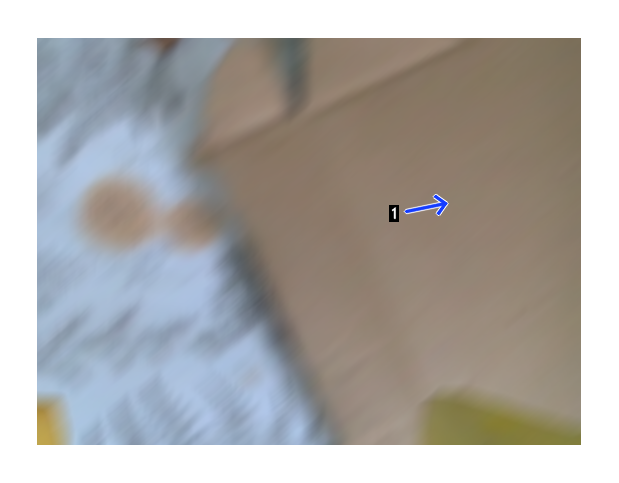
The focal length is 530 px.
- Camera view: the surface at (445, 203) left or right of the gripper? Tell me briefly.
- Right!
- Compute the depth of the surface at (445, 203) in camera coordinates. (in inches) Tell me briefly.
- 10.3 inches, roughly.
